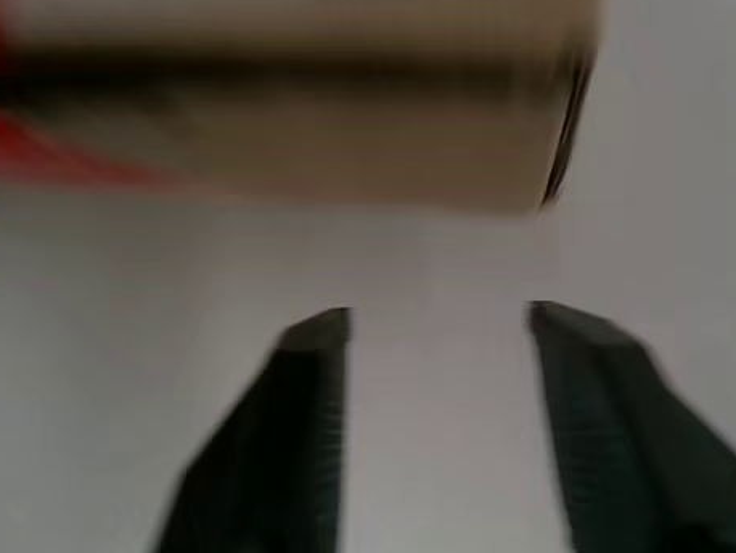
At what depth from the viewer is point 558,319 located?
8.5 cm

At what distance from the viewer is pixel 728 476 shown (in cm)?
6.0

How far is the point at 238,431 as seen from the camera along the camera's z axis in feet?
0.232

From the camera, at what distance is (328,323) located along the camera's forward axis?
0.087 m

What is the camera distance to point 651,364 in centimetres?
7.3

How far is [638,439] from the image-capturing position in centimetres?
6.3

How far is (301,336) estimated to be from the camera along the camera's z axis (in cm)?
8.4

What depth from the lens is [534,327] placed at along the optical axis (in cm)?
9.7

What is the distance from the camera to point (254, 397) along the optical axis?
0.241 ft
